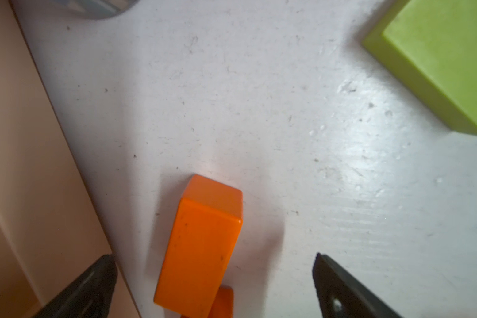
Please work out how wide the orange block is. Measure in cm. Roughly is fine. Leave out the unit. 3
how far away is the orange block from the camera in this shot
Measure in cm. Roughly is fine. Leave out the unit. 9
